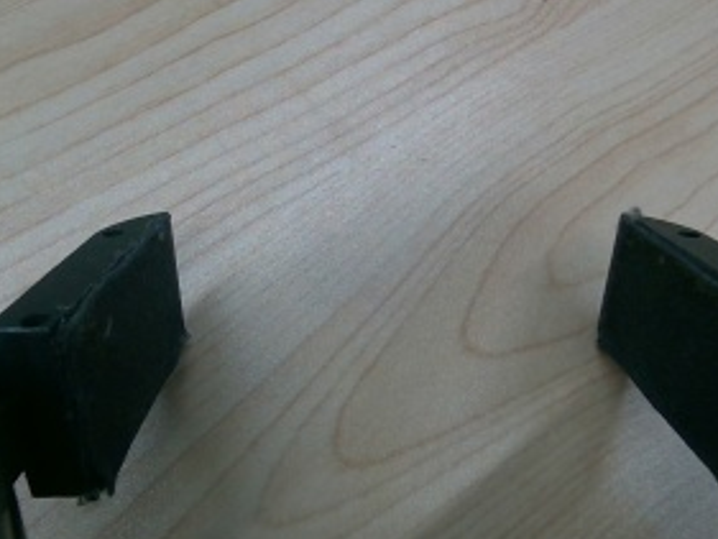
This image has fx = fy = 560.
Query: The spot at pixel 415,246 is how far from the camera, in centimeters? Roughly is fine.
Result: approx. 11 cm
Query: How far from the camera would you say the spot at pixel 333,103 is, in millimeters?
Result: approx. 126 mm
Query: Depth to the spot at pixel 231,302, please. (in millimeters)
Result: approx. 107 mm
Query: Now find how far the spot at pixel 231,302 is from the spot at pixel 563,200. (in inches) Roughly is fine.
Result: approx. 3 in
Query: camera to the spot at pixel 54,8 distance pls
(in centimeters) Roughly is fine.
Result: approx. 14 cm
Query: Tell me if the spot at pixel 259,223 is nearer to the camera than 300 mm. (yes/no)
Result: yes
